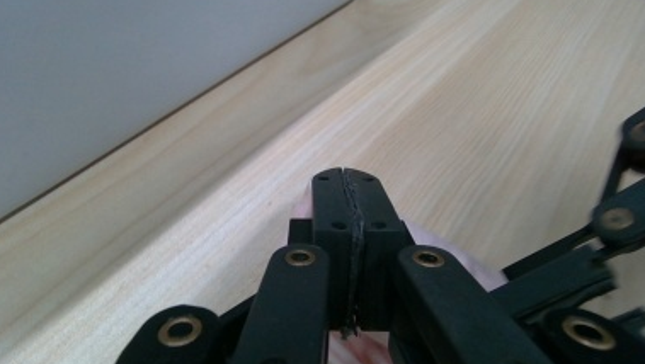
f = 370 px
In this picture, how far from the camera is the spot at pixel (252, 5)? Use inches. about 6.1 in
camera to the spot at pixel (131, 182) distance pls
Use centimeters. about 13.7 cm
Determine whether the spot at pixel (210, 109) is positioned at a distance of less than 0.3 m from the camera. yes
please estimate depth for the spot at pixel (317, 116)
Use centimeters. about 17.4 cm
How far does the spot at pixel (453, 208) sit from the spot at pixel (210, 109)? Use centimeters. about 11.5 cm
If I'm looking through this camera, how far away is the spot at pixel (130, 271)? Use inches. about 4.7 in
